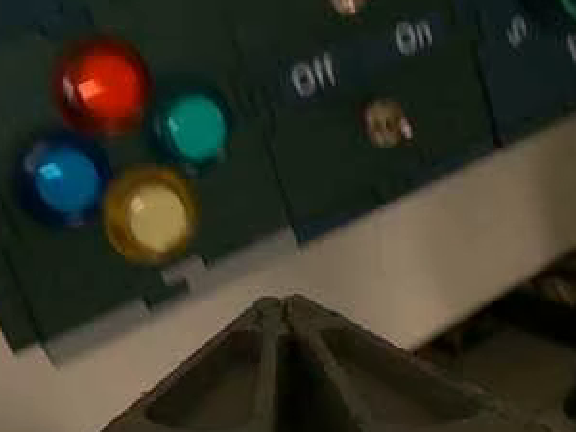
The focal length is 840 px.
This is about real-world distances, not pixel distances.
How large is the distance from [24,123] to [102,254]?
5.1 cm

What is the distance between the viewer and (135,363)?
1.190ft

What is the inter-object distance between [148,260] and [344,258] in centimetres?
14.8

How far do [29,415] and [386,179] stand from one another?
0.178m

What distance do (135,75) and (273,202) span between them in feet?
0.233

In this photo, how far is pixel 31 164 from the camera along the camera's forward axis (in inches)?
10.14

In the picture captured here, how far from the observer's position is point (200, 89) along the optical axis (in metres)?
0.285

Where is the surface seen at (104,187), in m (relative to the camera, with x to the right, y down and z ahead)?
(-0.061, -0.010, 0.272)

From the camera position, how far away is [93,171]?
0.873ft

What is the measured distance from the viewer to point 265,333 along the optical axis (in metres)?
0.121

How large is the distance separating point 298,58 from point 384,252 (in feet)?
0.479

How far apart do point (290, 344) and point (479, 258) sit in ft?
1.103

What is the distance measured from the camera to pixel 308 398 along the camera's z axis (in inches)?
4.81

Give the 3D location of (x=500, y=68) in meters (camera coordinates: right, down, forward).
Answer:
(0.086, -0.061, 0.344)

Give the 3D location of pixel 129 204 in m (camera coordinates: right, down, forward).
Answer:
(-0.053, -0.004, 0.274)

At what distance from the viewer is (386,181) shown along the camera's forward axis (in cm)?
32.8

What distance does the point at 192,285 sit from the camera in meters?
0.296

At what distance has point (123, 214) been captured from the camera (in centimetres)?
27.3
